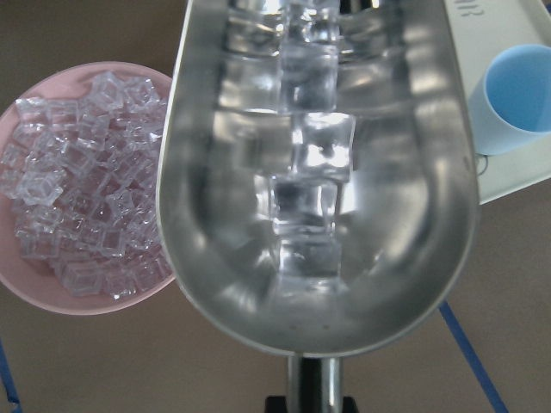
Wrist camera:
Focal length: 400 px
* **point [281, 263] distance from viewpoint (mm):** 131
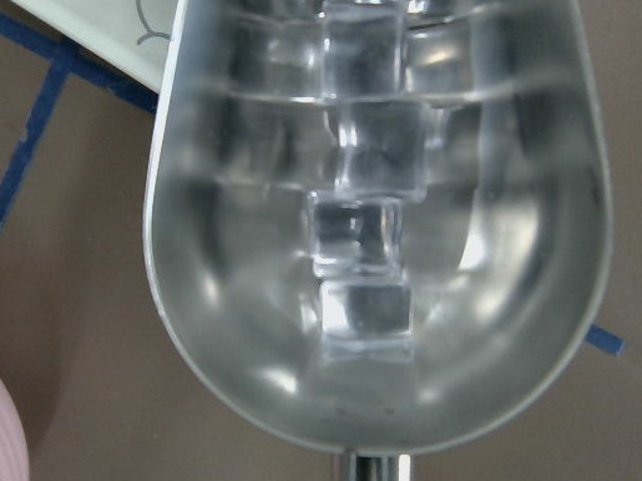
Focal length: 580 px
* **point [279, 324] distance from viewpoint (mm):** 140
